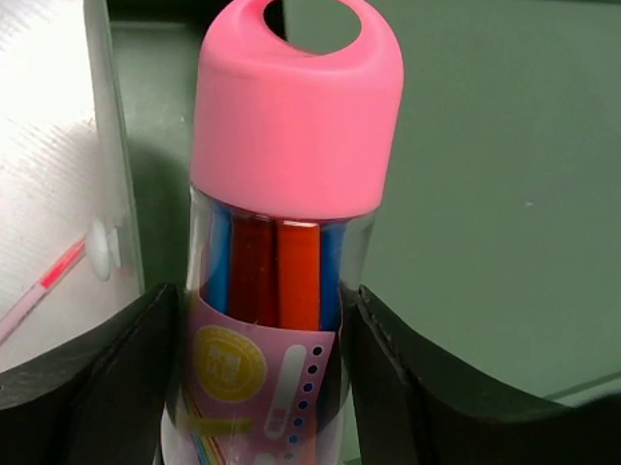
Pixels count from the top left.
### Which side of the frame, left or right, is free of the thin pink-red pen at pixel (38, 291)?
Right

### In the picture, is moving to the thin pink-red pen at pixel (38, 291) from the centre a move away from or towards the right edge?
Away from

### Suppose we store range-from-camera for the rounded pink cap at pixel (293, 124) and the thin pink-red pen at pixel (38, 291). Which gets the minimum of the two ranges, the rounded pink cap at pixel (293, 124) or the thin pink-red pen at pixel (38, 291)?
The rounded pink cap

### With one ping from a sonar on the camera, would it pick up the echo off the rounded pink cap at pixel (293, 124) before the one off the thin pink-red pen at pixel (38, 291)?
Yes

